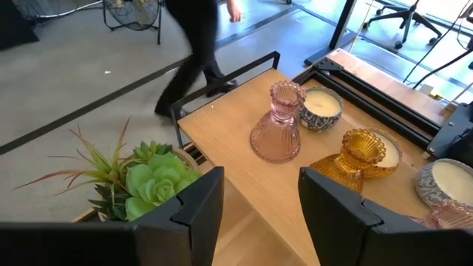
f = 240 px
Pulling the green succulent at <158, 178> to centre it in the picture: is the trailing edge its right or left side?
left
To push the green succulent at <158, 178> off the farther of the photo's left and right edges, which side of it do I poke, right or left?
left
